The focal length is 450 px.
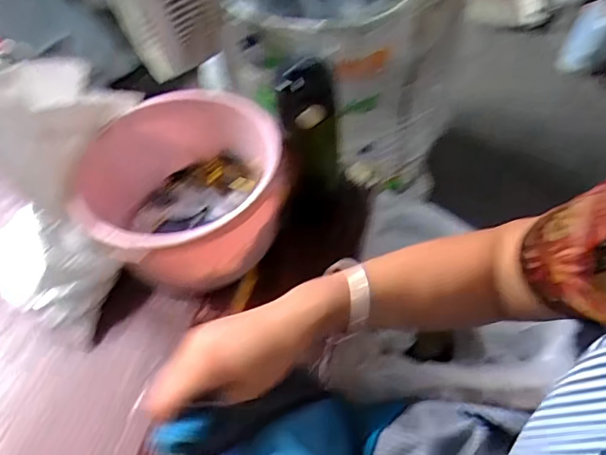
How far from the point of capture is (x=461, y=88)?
135.9cm

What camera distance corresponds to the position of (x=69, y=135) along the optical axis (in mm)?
500

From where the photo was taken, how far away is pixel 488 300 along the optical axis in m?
0.404

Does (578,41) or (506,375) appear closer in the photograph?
(506,375)

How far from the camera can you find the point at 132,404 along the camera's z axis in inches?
18.55

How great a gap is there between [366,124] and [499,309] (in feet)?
2.346

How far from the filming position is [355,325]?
0.364 meters

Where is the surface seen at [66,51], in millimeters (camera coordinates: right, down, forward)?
(-833, -620, 1585)

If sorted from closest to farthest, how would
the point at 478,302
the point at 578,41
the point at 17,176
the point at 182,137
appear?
1. the point at 478,302
2. the point at 17,176
3. the point at 182,137
4. the point at 578,41

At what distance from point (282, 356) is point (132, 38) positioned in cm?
66.3

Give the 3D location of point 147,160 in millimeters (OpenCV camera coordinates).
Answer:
(-201, -87, 583)

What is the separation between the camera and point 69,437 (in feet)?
1.503

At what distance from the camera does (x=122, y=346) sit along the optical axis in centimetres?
50.6

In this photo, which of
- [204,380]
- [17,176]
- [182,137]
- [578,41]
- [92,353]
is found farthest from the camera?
[578,41]

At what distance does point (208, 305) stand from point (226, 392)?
0.213 meters

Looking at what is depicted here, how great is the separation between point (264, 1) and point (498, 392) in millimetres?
762

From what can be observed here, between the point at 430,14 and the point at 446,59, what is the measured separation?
30.0cm

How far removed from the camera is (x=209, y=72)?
40.11 inches

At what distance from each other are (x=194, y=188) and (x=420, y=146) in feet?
2.793

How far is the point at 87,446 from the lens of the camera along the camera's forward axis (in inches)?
17.83

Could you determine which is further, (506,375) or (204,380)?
(506,375)

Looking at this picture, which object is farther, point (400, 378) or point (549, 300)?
point (400, 378)

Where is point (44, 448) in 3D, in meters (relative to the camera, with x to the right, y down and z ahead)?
(-0.261, 0.223, 0.453)
